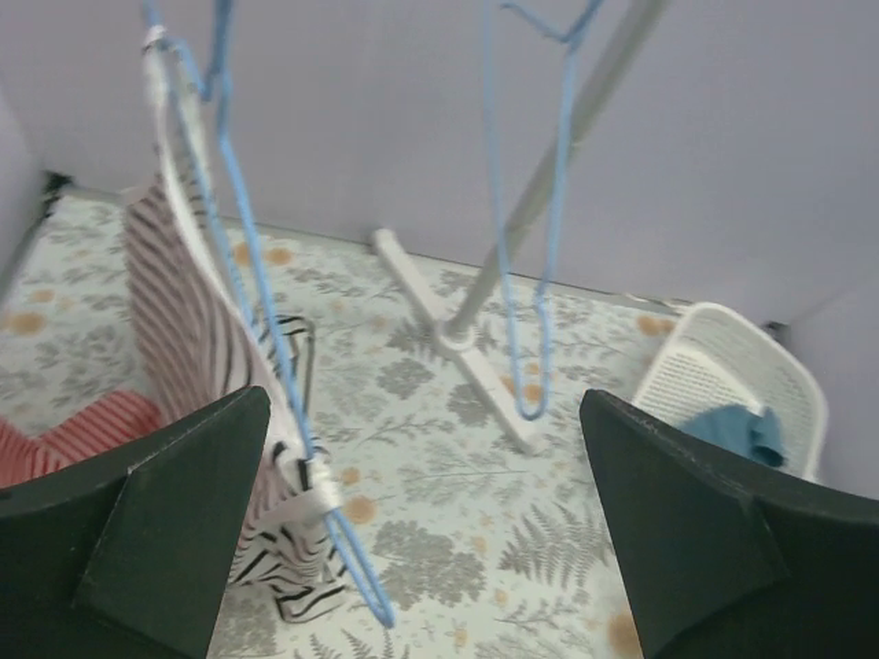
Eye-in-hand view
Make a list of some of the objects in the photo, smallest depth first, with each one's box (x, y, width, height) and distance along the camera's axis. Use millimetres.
1. red cloth: [0, 391, 162, 96]; 550 mm
2. white metal stand: [372, 0, 297, 453]; 702 mm
3. blue cloth: [680, 405, 104, 63]; 705 mm
4. white plastic basket: [632, 303, 195, 178]; 844 mm

